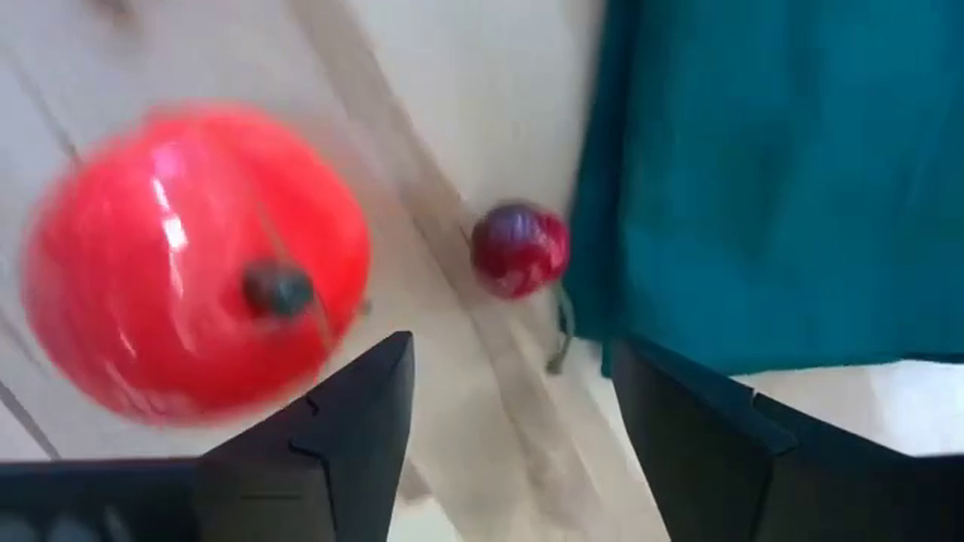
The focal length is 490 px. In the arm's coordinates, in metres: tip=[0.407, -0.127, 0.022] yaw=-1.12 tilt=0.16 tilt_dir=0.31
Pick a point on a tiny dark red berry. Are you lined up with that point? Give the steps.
Tiny dark red berry: pixel (518, 247)
Going straight down, the gripper lands at: (517, 319)
Error right in the picture ≈ -0.002 m
Error up in the picture ≈ 0.022 m
Picture right, in the arm's axes = (cos(yaw), sin(yaw)) = (cos(-1.12), sin(-1.12)) = (0.436, -0.900)
Picture up, in the arm's axes = (-sin(yaw), cos(yaw)) = (0.900, 0.436)
Move = error right × picture right + error up × picture up = -0.002 × (0.436, -0.900) + 0.022 × (0.900, 0.436) = (0.019, 0.011) m
Goal = tip + move = (0.407, -0.127) + (0.019, 0.011) = (0.426, -0.116) m
Distance to move = √(0.019² + 0.011²) = 0.022 m
Lined up (within 0.02 m)? 0.022 ≥ 0.02, so no
